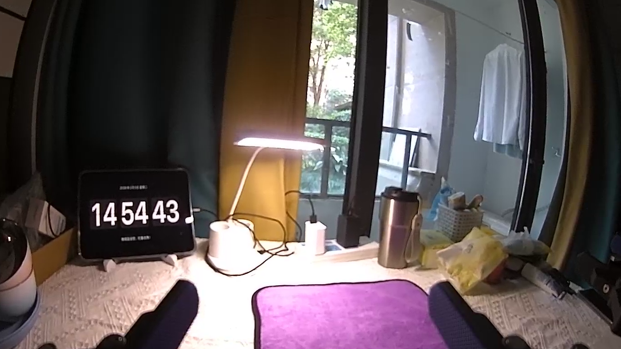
Query: Judging by the image, how wide do you think the steel tumbler is? Report lengths in centimeters. No need to be exact.
Result: 8 cm.
Query: Compare the depth of the steel tumbler and the folded towel; which is closer to the camera?
Result: The folded towel.
Query: Between the tablet clock and the basket, what's closest to the camera?
Result: The tablet clock.
Query: Estimate depth: the lit desk lamp. Report lengths in centimeters. No need to be exact.
Result: 52 cm.
